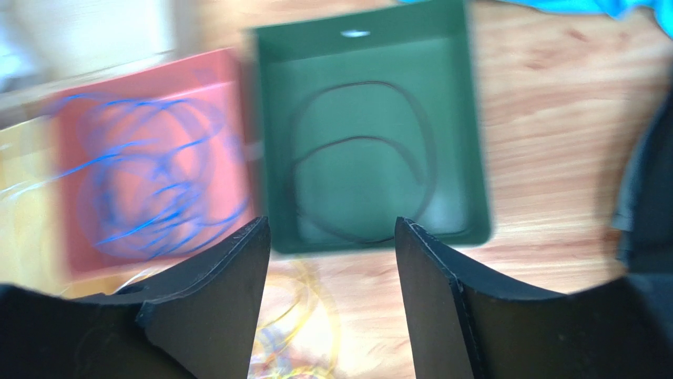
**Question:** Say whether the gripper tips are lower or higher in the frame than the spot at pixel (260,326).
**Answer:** The gripper tips are higher in the frame.

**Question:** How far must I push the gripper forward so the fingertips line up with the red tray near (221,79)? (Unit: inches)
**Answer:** The along-axis distance from the fingertips to the red tray near (221,79) works out to 9.0 inches.

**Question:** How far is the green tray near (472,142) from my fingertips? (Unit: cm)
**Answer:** The green tray near (472,142) is located 18.8 centimeters from the end effector's fingertips.

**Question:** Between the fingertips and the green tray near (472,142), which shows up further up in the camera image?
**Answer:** In the camera image, the green tray near (472,142) appears further up.

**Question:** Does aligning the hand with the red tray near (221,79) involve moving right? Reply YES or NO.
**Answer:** NO

